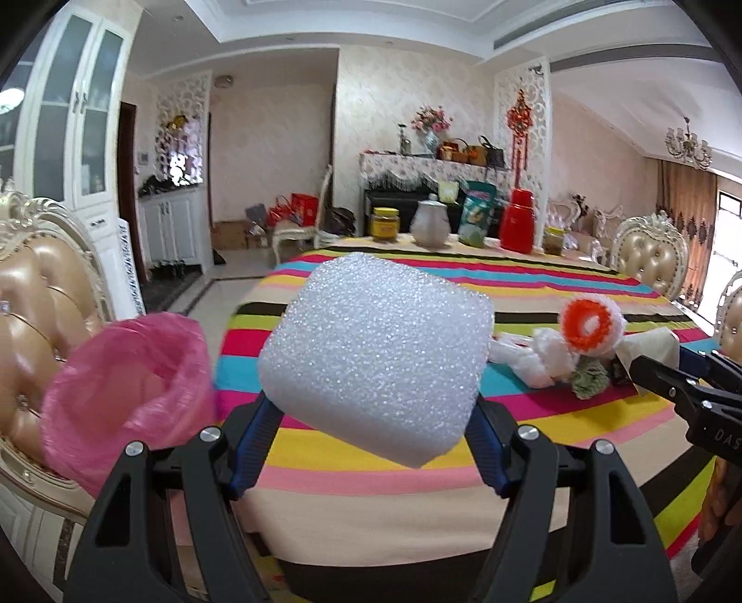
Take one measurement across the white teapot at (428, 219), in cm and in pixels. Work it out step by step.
Real span ~ 12.2 cm
Edges: (414, 215), (450, 227)
Span in the image = sqrt((450 - 414)**2 + (227 - 215)**2) = 38 px
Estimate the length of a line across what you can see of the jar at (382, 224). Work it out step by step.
Real span ~ 9.5 cm
Edges: (370, 224), (399, 224)
Span in the image = 399 - 370 = 29 px
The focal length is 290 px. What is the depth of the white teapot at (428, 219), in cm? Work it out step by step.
Depth = focal length * real span / span in the image = 290 * 12.2 / 38 = 93.1 cm
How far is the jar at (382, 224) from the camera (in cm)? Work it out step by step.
Depth = focal length * real span / span in the image = 290 * 9.5 / 29 = 95.0 cm
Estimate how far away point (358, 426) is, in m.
0.072
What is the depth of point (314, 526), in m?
0.153
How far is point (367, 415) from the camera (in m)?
0.071
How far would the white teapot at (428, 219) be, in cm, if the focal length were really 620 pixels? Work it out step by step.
Depth = focal length * real span / span in the image = 620 * 12.2 / 38 = 199.1 cm
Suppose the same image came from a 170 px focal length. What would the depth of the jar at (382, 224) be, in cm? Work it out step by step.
Depth = focal length * real span / span in the image = 170 * 9.5 / 29 = 55.7 cm
